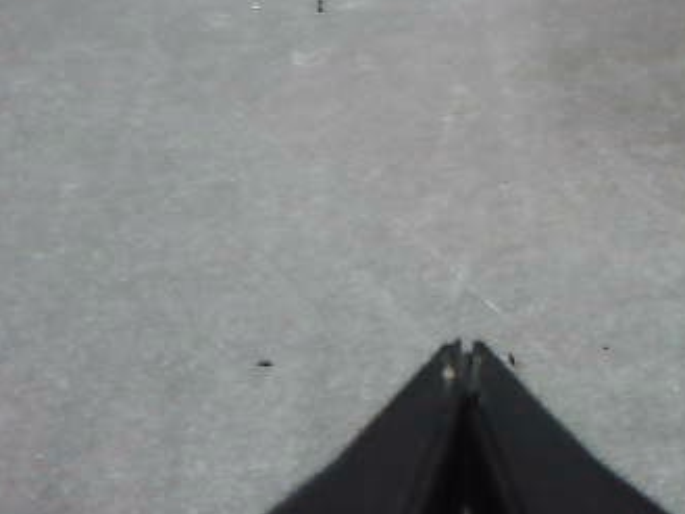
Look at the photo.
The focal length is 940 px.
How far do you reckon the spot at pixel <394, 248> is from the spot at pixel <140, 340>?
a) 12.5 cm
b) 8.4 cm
b
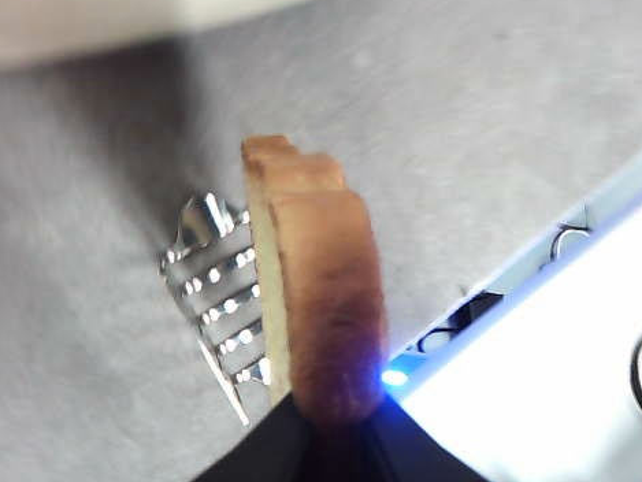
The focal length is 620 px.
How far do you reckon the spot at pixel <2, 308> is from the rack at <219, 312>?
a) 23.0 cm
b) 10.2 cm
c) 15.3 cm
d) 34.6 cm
b
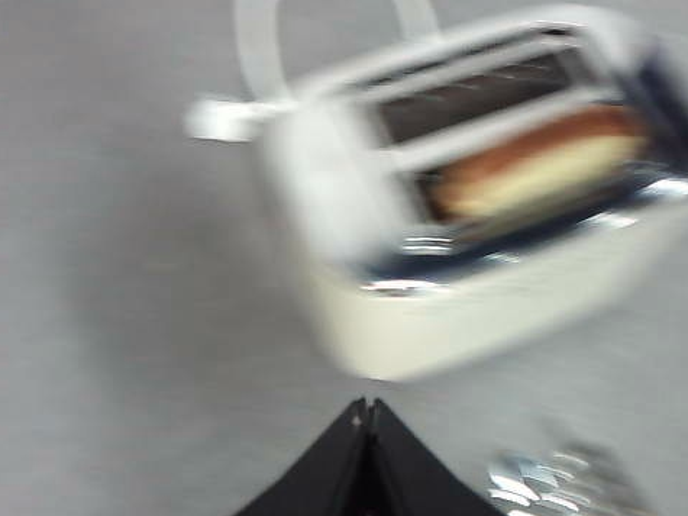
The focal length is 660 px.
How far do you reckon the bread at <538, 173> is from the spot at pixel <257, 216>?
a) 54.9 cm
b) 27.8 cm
b
